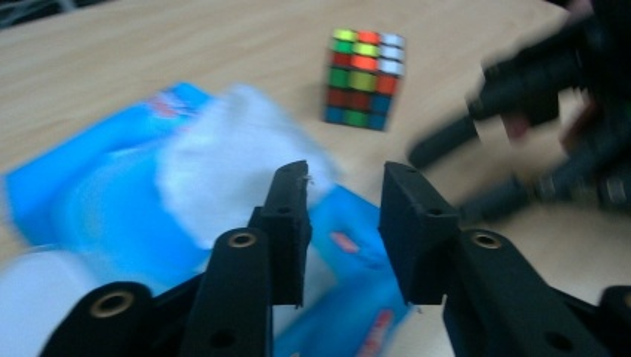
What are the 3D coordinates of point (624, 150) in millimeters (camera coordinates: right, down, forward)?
(137, -12, 143)

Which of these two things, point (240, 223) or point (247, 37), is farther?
point (247, 37)

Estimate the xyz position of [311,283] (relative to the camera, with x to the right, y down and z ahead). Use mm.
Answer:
(-2, 61, 190)

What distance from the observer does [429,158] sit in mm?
194

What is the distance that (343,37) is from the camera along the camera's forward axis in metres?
0.258

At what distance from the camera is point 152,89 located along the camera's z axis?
0.304 meters

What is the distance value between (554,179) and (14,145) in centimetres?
37.2

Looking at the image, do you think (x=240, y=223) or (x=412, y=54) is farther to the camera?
(x=412, y=54)

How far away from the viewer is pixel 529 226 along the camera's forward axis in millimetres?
222

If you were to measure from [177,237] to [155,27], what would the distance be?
28.5 cm

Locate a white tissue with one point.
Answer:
(223, 156)

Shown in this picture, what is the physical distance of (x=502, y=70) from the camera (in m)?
0.180

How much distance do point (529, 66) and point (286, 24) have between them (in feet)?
0.931

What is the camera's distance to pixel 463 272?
2.52 inches

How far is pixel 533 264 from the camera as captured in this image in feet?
0.676

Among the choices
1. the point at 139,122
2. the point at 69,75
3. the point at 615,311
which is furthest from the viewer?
the point at 69,75

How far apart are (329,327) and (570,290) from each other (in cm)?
15.1

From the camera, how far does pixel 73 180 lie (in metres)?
0.233
